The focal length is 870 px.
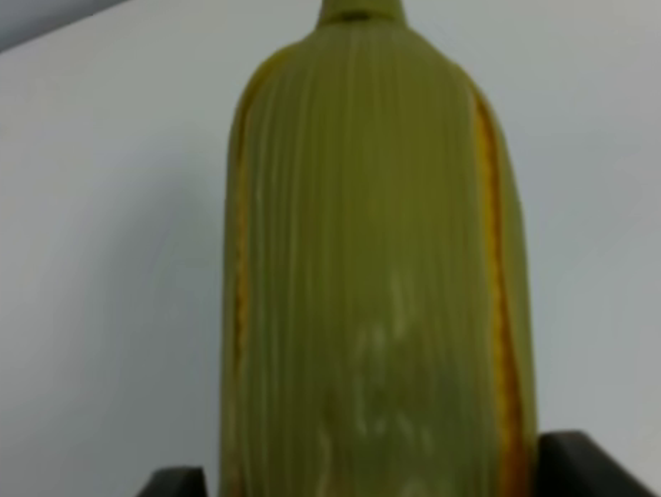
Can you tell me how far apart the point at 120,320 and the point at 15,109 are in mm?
88

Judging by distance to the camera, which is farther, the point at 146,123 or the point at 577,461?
the point at 146,123

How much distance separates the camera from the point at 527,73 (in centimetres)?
26.2

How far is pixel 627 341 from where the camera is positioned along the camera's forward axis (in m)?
0.223

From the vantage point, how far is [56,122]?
287 mm

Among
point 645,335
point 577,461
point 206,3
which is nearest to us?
point 577,461

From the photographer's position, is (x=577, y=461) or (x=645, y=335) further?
(x=645, y=335)

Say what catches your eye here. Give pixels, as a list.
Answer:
- corn cob (375, 340)

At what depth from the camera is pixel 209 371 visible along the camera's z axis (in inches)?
9.57

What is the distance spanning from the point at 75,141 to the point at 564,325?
163mm

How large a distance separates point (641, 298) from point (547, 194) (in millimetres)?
39

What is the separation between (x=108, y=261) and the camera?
26.2 cm

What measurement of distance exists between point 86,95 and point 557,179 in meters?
0.154

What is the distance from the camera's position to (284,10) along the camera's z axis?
0.290m

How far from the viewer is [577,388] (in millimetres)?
221

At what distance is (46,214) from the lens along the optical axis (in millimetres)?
273

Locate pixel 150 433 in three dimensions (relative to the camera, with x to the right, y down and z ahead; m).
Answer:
(-0.049, 0.050, 0.238)

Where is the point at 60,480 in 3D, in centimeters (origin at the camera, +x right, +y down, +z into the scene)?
(-7.2, 6.2, 23.8)
